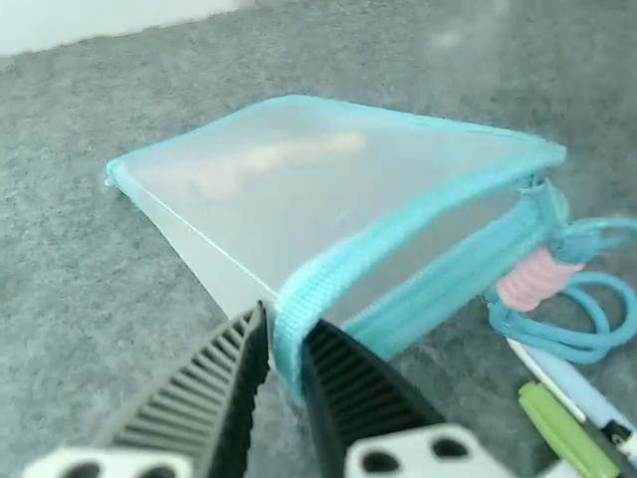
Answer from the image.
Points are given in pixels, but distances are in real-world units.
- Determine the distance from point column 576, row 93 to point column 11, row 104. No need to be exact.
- approx 36 cm
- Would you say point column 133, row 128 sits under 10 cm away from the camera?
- No.
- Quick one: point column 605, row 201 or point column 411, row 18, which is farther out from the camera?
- That would be point column 411, row 18.
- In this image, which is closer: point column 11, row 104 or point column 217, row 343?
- Point column 217, row 343 is closer.
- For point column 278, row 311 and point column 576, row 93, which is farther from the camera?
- My answer is point column 576, row 93.
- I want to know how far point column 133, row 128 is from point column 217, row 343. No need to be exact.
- About 22 cm.
